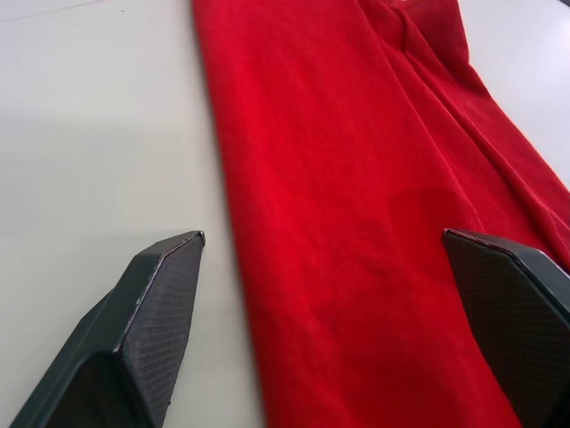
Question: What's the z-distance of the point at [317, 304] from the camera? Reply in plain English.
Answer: In this image, the depth of the point at [317, 304] is roughly 3.8 inches.

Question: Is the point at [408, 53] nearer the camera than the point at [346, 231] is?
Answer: no

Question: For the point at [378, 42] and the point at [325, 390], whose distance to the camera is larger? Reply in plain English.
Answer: Between the point at [325, 390] and the point at [378, 42], the one that lies farther from the camera is the point at [378, 42].

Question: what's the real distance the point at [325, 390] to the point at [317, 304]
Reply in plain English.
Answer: The Euclidean distance from the point at [325, 390] to the point at [317, 304] measures 0.9 inches.

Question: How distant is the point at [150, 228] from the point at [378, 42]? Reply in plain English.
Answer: The distance from the point at [378, 42] to the point at [150, 228] is 6.2 inches.

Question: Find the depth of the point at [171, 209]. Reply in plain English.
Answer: Seen from the camera, the point at [171, 209] lies at a depth of 4.5 inches.

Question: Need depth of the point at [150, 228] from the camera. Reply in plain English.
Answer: In this image, the depth of the point at [150, 228] is roughly 4.2 inches.

